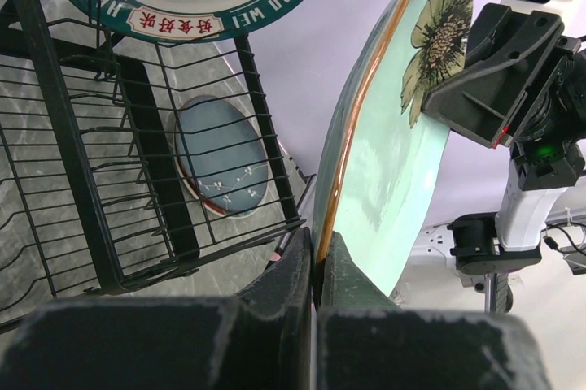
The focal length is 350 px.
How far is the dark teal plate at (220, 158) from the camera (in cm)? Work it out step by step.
True span ≈ 21.0 cm
Opposite edges: (212, 96), (229, 214)
Span in pixels = √((229 - 212)² + (214 - 96)²) = 119 px
Depth = focal length · true span / span in pixels = 350 · 21.0 / 119 = 61.8 cm
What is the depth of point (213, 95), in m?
0.61
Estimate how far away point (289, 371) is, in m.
0.06
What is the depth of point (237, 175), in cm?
64.4
